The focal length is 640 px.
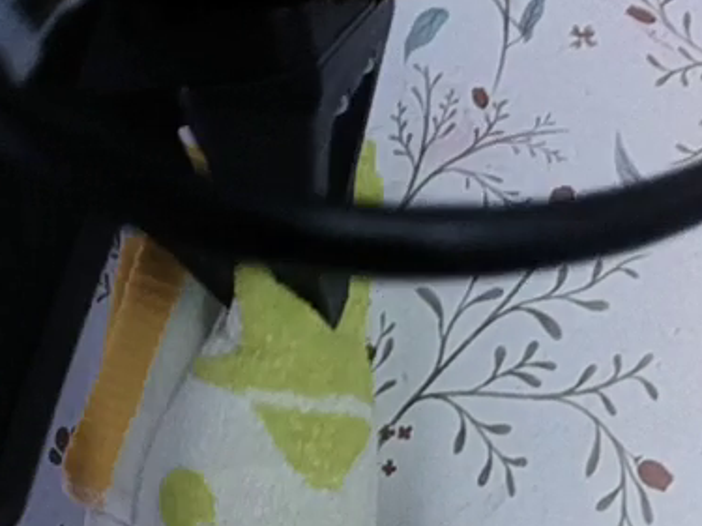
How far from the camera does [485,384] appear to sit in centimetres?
16.9

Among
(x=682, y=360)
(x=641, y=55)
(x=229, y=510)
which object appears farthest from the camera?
(x=641, y=55)

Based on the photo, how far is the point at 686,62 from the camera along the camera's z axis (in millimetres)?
191

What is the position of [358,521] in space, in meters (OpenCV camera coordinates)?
(0.002, 0.055, 0.129)

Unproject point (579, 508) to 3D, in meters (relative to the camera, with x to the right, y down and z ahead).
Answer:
(0.061, 0.064, 0.152)

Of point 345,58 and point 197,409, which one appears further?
point 197,409

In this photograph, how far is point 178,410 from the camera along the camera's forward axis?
0.429 ft

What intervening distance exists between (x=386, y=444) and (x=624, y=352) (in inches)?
2.77

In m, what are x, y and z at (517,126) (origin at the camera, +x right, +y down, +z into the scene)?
(0.053, -0.043, 0.194)

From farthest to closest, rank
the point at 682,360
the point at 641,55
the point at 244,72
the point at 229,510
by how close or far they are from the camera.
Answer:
the point at 641,55
the point at 682,360
the point at 229,510
the point at 244,72

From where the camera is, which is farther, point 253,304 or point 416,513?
point 416,513

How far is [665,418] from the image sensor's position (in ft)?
0.51

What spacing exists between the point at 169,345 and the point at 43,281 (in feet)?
0.41

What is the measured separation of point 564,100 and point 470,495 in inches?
4.89

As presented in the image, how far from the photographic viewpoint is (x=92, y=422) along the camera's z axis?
0.537ft

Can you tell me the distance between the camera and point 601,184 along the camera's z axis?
0.18m

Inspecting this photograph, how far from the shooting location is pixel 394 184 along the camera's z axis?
19.4 centimetres

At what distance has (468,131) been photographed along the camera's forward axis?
196 millimetres

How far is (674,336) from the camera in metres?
0.16

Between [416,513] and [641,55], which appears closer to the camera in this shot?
[416,513]

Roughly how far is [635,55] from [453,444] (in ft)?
0.46

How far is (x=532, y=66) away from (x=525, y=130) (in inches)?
1.01

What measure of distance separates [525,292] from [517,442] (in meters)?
0.04
